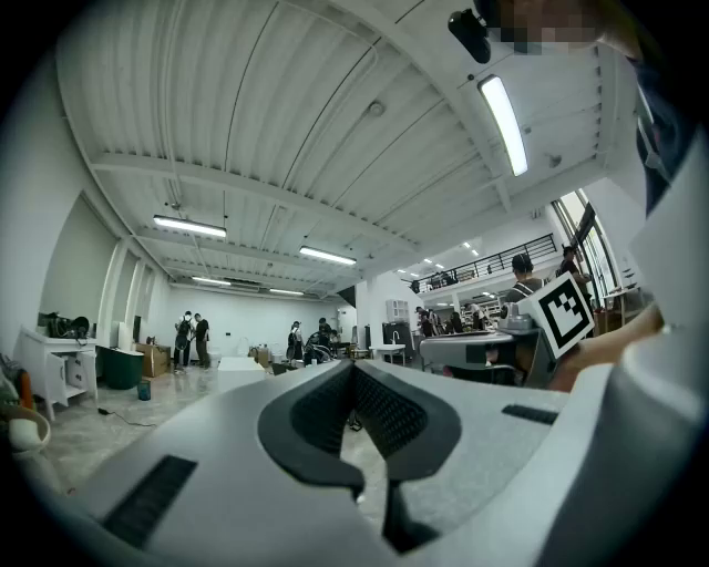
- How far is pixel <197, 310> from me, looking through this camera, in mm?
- around 3887 mm
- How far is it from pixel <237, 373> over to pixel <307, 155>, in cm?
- around 313 cm
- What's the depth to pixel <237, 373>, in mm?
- around 2099 mm
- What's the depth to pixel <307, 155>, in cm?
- around 148 cm
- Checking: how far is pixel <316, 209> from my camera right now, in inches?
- around 83 in
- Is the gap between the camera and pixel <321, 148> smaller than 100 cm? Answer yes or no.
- no
